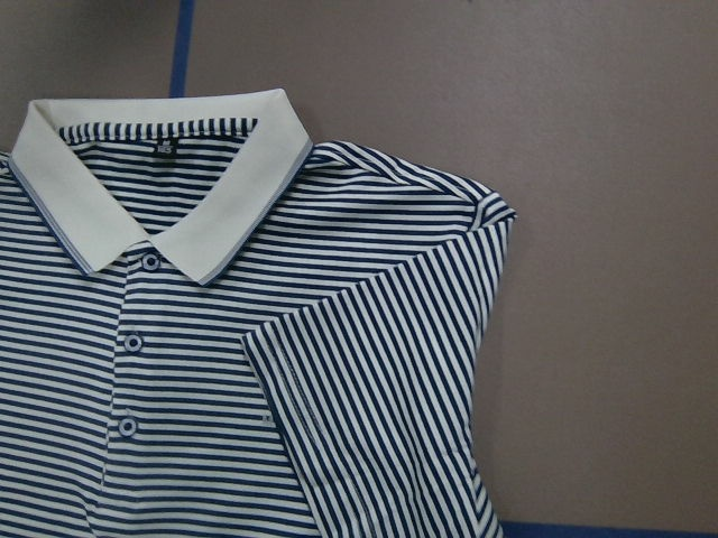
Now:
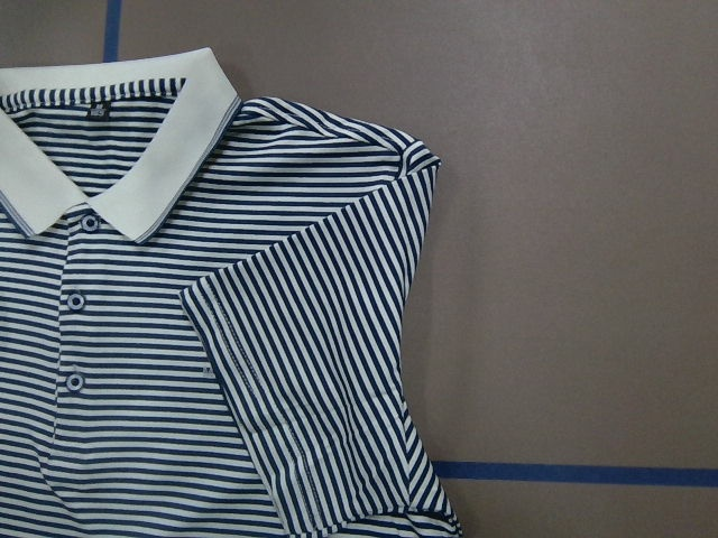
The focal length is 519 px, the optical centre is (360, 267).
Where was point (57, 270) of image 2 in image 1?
[115, 309]
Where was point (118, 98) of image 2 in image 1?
[186, 135]
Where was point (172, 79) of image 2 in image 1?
[243, 118]
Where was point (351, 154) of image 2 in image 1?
[424, 202]
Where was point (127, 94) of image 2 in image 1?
[196, 132]
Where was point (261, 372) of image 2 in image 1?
[324, 422]
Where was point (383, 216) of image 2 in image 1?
[457, 267]
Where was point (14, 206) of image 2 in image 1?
[71, 241]
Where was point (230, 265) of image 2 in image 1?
[295, 310]
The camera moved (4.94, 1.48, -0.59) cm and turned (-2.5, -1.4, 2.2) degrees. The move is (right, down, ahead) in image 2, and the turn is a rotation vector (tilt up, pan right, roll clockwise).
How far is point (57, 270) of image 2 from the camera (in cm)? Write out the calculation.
Match in image 1: (115, 309)
Lens distortion: small
Corrected for the turn = (115, 309) rotated by (2.5, 1.4, -2.2) degrees = (132, 295)
Shift in x = 132 - 57 = 75 px
Pixels from centre = 132 - 360 = -228 px
Depth = (focal length * move right - pixels from centre * move ahead) / shift = (519 * 4.94 - (-228) * (-0.59)) / 75 = (2563.86 - 134.52) / 75 = 2429.34 / 75 = 32.4 cm
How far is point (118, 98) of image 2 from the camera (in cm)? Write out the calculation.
Match in image 1: (186, 135)
Lens distortion: small
Corrected for the turn = (186, 135) rotated by (2.5, 1.4, -2.2) degrees = (193, 118)
Shift in x = 193 - 118 = 75 px
Pixels from centre = 193 - 360 = -167 px
Depth = (focal length * move right - pixels from centre * move ahead) / shift = (519 * 4.94 - (-167) * (-0.59)) / 75 = (2563.86 - 98.53) / 75 = 2465.33 / 75 = 32.9 cm
